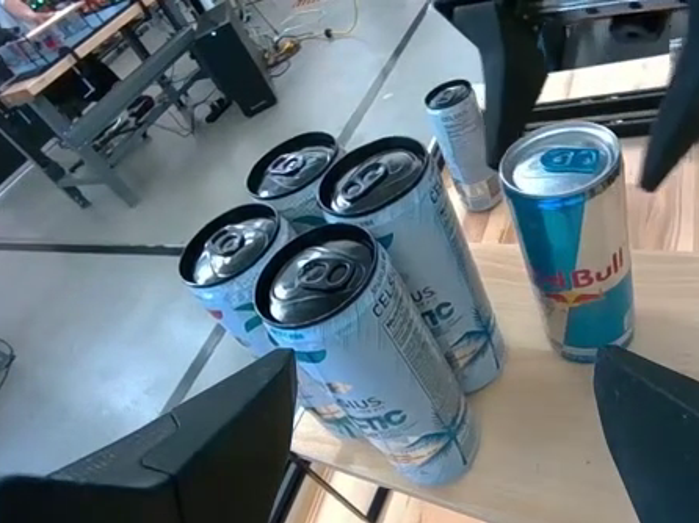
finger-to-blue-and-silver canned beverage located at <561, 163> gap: 6 inches
